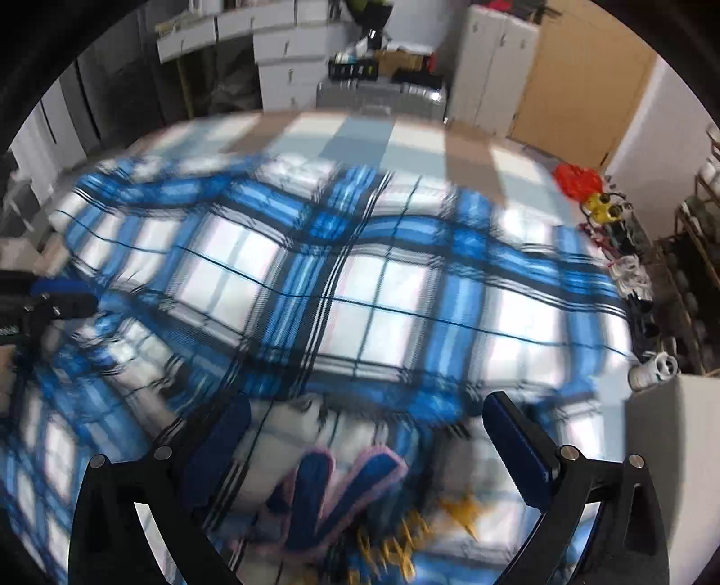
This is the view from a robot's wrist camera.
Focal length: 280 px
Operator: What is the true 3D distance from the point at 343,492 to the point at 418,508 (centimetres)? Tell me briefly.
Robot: ~3.2 cm
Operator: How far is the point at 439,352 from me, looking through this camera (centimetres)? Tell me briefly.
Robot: It's 12.5 cm away.
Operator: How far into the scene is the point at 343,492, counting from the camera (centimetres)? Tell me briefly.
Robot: The depth is 9.5 cm.
